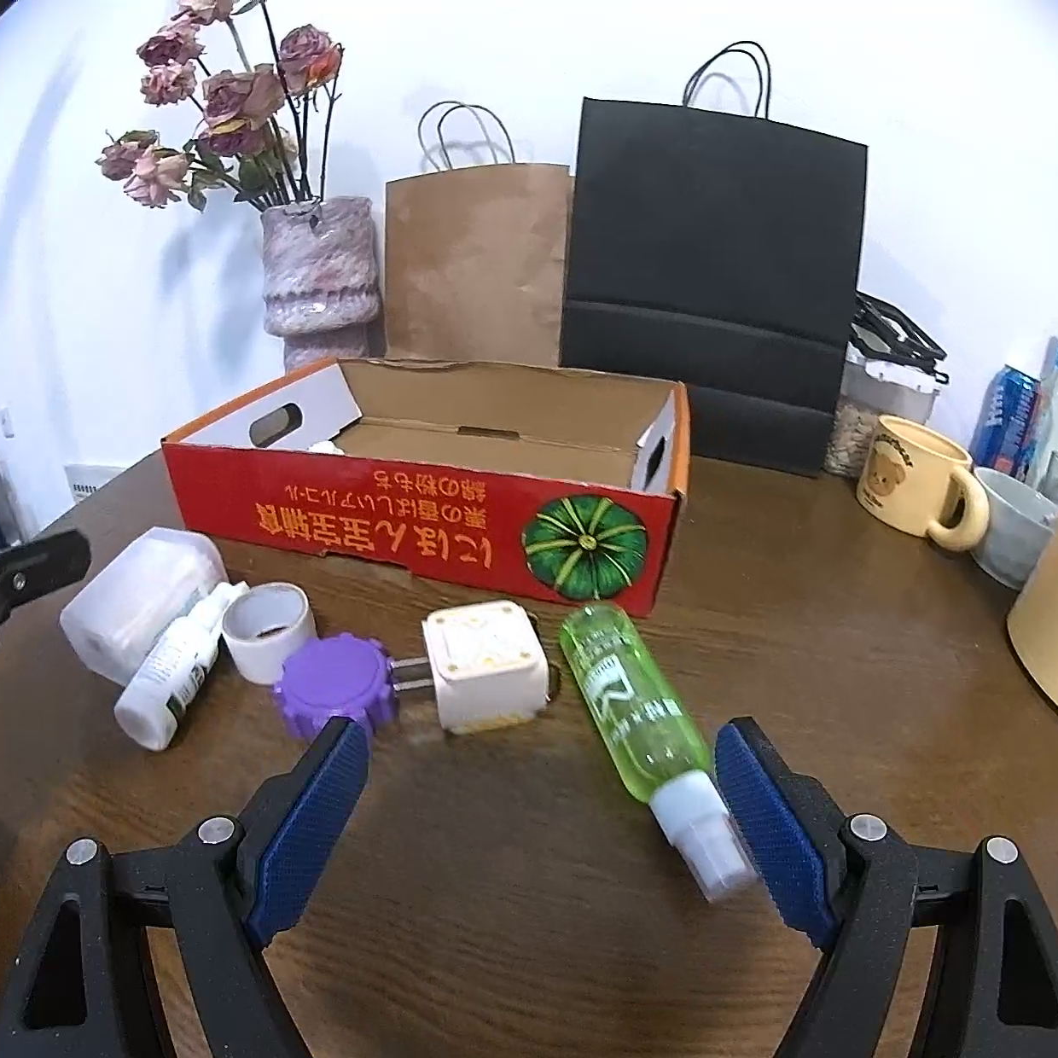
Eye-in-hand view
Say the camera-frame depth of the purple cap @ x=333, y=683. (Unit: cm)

19.3 cm

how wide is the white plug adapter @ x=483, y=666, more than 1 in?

yes

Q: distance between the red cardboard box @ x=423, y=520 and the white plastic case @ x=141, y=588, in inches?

6.0 in

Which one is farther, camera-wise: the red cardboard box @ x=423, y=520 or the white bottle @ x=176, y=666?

the red cardboard box

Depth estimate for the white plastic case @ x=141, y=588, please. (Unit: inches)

8.0 in

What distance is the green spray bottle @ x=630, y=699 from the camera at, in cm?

17.8 cm

